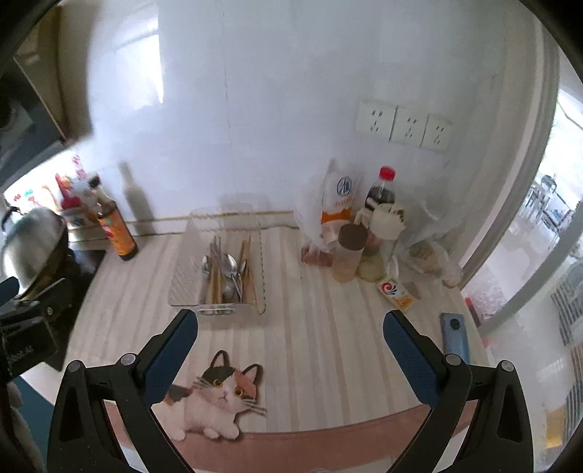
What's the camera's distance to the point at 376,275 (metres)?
0.488 meters
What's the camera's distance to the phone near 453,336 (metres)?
0.368 meters
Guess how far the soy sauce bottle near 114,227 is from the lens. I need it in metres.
0.430 meters
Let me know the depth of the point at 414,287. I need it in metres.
0.469 meters
